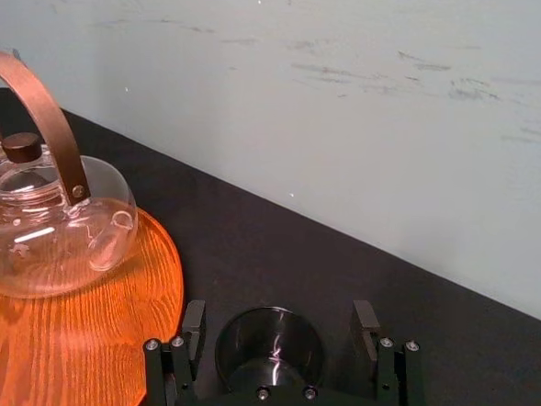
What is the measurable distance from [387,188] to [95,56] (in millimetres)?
472

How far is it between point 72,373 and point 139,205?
214 mm

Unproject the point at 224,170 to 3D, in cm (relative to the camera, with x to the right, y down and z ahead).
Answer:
(-6.2, -4.4, 48.6)

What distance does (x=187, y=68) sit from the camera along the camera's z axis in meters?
0.443

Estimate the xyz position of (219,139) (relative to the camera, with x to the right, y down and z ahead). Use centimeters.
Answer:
(-6.6, -8.2, 46.6)

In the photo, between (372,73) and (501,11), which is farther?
(372,73)

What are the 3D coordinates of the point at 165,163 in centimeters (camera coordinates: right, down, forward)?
(-15.0, -5.6, 51.6)

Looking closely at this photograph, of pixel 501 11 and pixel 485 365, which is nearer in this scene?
pixel 501 11

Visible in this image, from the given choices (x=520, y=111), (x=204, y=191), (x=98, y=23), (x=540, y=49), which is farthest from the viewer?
(x=98, y=23)

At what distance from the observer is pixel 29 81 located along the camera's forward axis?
242 mm

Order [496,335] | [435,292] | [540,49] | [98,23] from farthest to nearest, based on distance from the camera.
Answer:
[98,23] > [435,292] > [496,335] > [540,49]

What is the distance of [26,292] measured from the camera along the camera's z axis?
0.954 ft

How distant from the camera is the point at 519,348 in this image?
11.37 inches

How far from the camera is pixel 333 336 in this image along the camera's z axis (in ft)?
0.959

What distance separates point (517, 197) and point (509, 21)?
134mm

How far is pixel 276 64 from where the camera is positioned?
0.370 meters

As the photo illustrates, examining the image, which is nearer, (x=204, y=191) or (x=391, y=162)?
(x=391, y=162)

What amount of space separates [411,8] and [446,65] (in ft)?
0.170

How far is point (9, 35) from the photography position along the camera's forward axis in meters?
0.681

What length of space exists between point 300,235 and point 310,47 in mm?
190

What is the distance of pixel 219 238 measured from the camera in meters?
0.388

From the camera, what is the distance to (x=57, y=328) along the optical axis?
28.4cm

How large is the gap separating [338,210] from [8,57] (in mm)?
321
